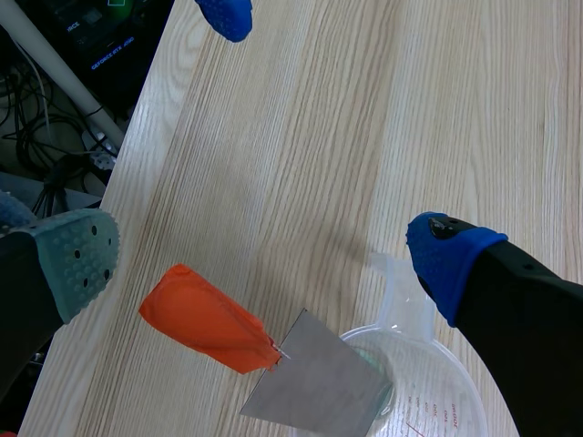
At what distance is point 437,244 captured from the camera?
0.097 metres

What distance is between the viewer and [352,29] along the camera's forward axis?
32.5cm

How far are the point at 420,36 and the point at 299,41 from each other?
4.47 inches

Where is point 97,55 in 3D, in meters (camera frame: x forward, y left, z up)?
(0.822, 0.468, 0.375)

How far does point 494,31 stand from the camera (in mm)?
335

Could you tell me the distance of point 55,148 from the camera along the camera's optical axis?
102.8 cm

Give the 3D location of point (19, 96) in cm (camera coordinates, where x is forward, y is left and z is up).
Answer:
(106.0, 83.7, 36.0)

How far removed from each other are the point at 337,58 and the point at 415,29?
8.3 cm

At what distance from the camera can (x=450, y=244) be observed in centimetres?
9.2

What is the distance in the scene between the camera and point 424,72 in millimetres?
319

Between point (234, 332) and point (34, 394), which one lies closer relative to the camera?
point (234, 332)

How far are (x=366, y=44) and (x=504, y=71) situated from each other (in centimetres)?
13.0

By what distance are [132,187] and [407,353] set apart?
22.7 centimetres

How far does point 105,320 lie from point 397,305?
201 millimetres

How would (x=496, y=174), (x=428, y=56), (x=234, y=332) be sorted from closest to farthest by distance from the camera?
(x=234, y=332)
(x=496, y=174)
(x=428, y=56)

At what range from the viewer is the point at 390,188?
0.950ft

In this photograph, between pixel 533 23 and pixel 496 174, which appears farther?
pixel 533 23

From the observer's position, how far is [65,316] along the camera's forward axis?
0.091 m

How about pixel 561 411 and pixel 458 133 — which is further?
pixel 458 133

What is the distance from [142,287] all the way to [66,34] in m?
0.791

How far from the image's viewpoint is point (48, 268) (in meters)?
0.083

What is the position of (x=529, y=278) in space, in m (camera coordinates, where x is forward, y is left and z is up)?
(0.071, -0.047, -0.012)

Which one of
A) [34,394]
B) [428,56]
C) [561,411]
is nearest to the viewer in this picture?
[561,411]
